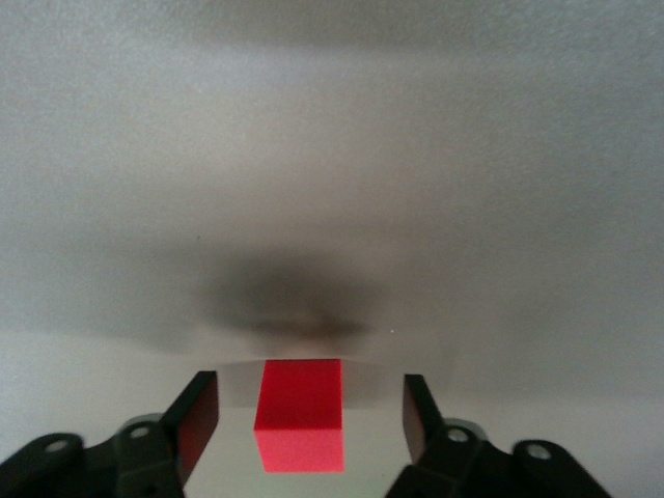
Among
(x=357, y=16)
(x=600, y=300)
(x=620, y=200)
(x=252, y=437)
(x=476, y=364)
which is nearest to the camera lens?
(x=357, y=16)

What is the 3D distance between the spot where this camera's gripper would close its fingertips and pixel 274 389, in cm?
1.6

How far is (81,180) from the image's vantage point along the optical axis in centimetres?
13.0

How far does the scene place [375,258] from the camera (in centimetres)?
14.7

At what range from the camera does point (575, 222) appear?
0.447 ft

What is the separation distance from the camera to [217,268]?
150 mm

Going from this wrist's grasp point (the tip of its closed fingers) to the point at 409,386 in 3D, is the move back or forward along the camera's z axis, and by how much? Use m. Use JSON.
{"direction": "back", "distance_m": 0.022}

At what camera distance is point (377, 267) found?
149 millimetres

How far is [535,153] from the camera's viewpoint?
12.2cm

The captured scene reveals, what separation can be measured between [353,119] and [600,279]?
0.111 meters

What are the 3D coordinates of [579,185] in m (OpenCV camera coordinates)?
(0.078, -0.022, 0.128)

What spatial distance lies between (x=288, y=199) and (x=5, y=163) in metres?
0.090

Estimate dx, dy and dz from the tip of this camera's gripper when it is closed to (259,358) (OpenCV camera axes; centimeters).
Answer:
(-2.3, -1.5, 1.5)

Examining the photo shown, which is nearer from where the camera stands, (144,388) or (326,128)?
(326,128)

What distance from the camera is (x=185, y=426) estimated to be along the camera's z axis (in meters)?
0.122

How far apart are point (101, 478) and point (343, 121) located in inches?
4.55

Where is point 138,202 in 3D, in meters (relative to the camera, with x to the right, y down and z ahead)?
(-0.066, -0.017, 0.135)

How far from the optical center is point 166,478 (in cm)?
8.5

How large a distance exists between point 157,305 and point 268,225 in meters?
0.061

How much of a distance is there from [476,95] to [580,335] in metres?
0.114

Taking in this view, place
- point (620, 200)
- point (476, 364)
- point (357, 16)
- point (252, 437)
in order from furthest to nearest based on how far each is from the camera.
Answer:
point (252, 437) > point (476, 364) > point (620, 200) > point (357, 16)

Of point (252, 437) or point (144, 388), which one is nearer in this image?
point (144, 388)

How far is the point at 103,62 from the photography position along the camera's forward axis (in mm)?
109

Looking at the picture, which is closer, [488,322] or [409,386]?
[409,386]

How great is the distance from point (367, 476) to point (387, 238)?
0.555 ft

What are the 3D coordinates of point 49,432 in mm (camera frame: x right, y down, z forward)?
(-155, 97, 216)

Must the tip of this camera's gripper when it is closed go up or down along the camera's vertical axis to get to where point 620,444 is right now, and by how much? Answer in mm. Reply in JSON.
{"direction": "down", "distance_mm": 40}
